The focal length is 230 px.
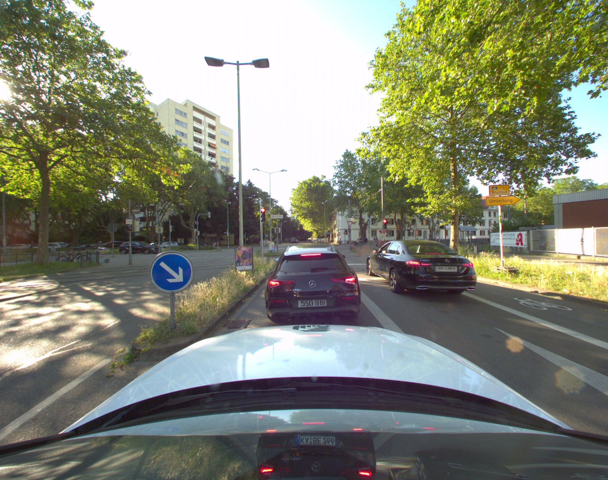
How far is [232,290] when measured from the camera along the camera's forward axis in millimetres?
5978

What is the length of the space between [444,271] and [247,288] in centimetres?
511

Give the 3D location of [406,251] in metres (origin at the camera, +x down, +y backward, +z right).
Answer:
(0.33, -6.04, 2.60)

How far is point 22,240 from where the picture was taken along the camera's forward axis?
6797 centimetres

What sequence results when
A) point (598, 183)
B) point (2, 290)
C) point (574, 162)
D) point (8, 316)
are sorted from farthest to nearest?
1. point (598, 183)
2. point (574, 162)
3. point (2, 290)
4. point (8, 316)

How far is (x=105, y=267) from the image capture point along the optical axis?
48.1 ft

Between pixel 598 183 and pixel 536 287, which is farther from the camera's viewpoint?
pixel 598 183

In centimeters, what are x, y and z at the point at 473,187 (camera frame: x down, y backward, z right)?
(-1110, -4997, 3631)

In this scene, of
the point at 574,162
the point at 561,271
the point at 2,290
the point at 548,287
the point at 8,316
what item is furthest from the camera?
the point at 574,162

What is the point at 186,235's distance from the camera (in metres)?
53.7

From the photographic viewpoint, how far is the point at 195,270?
12.1 feet

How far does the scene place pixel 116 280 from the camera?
32.0ft

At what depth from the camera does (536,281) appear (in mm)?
6877

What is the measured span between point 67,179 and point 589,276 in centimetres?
2685

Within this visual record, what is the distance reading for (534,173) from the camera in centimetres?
1421

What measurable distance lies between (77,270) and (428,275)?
1836 cm

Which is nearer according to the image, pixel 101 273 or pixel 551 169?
pixel 101 273

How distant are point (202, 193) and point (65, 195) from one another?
22976 mm

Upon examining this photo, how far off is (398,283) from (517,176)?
16094mm

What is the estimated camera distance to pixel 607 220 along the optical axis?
18019mm

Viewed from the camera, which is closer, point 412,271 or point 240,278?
point 412,271

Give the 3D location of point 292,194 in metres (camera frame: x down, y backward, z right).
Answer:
(-12.33, -64.78, -4.41)

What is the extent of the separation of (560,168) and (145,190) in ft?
96.5
